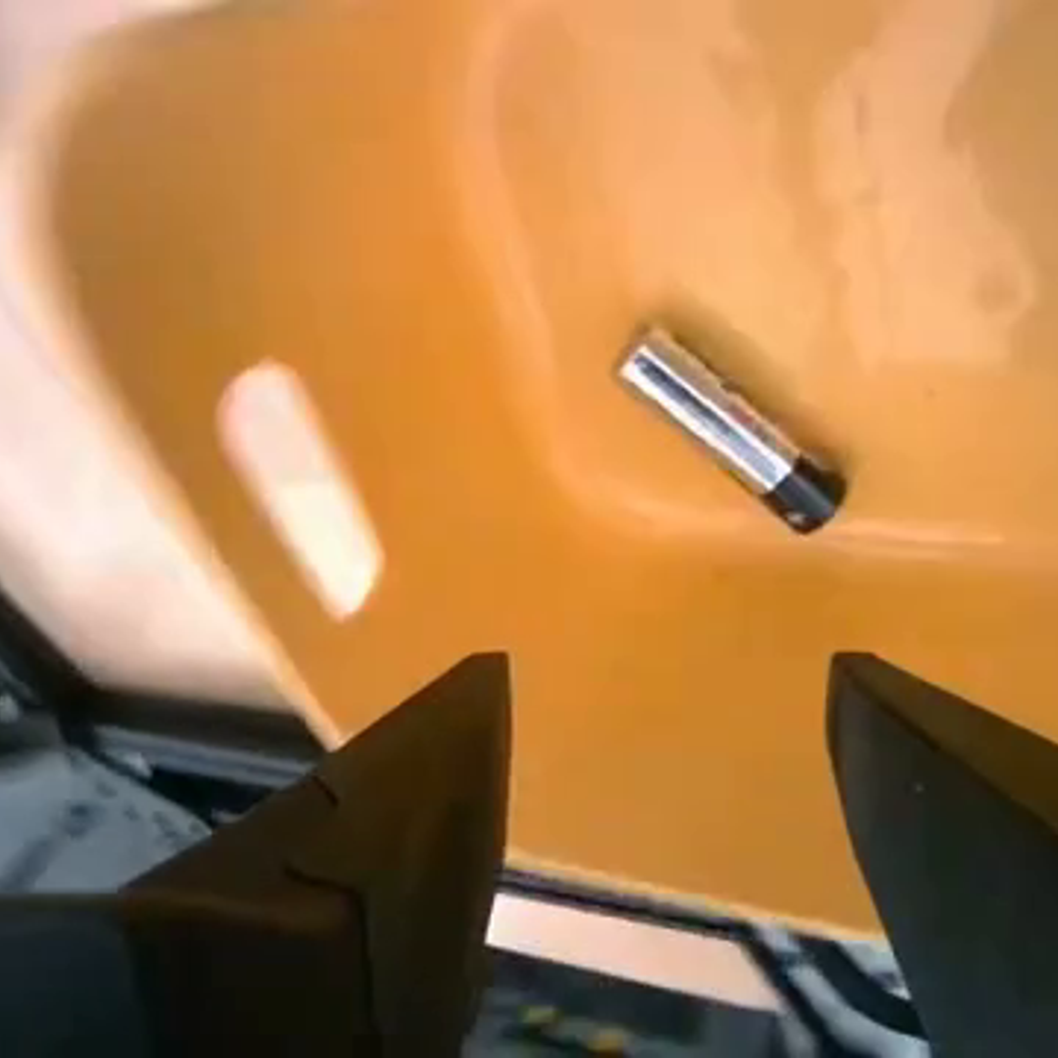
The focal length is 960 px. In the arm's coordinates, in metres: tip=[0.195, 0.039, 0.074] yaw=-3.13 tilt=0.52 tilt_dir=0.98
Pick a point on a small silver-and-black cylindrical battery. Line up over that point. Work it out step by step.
Small silver-and-black cylindrical battery: at (668, 377)
Spot straight below the gripper: (801, 327)
Offset right in the picture ≈ -0.021 m
Offset up in the picture ≈ -0.009 m
Picture right, in the arm's axes = (cos(yaw), sin(yaw)) = (cos(-3.13), sin(-3.13)) = (-1.000, -0.012)
Picture up, in the arm's axes = (-sin(yaw), cos(yaw)) = (0.012, -1.000)
Move = offset right × picture right + offset up × picture up = -0.021 × (-1.000, -0.012) + (-0.009) × (0.012, -1.000) = (0.021, 0.009) m
New position = tip + move = (0.195, 0.039) + (0.021, 0.009) = (0.216, 0.048) m
Distance to move = √(0.021² + 0.009²) = 0.023 m
Lined up to begin with (within 0.02 m)? 0.023 ≥ 0.02, so no
